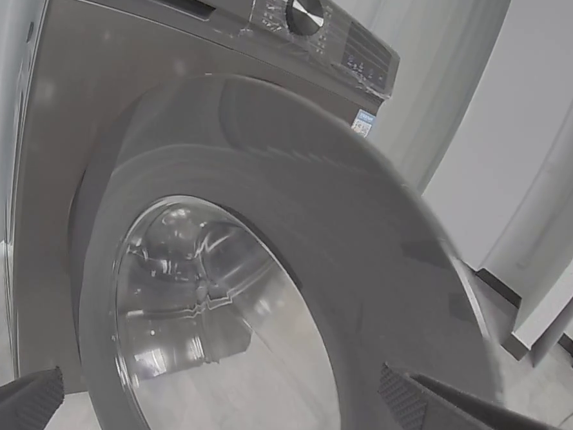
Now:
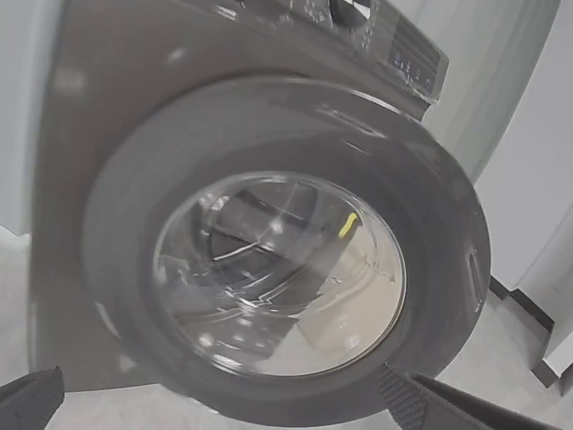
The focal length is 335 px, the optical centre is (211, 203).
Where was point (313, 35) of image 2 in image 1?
[271, 43]
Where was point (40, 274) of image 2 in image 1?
[24, 281]
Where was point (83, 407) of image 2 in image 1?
[72, 409]
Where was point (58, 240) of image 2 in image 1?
[40, 247]
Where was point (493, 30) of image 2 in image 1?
[447, 24]
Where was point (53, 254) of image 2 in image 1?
[35, 261]
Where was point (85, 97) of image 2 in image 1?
[62, 111]
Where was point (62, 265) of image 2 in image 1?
[44, 271]
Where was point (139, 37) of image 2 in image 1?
[111, 53]
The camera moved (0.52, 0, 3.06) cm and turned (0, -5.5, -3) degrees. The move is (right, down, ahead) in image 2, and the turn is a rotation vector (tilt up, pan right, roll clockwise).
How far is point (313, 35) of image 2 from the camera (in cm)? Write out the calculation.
In image 1: (271, 43)
Lens distortion: too large to triangulate
Depth ≈ 35.9 cm
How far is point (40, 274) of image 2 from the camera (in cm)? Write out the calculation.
In image 1: (24, 281)
Lens distortion: too large to triangulate
Depth ≈ 40.9 cm
